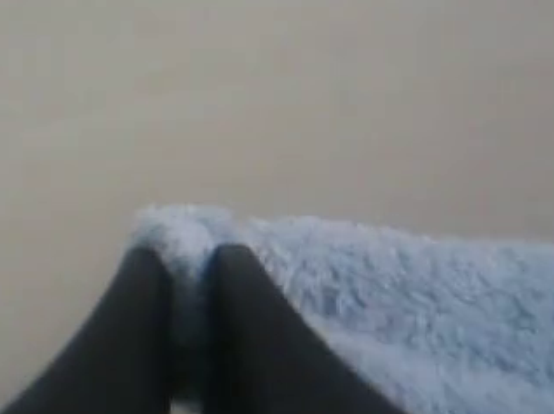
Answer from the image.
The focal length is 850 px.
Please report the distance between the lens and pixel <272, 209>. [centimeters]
roughly 41.8 centimeters
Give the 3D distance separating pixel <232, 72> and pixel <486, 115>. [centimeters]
roughly 12.9 centimeters
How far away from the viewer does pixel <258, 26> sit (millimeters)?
roughly 456 millimeters
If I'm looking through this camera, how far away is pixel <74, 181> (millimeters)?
roughly 444 millimeters
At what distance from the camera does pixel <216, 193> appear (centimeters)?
roughly 42.6 centimeters
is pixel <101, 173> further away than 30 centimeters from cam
yes
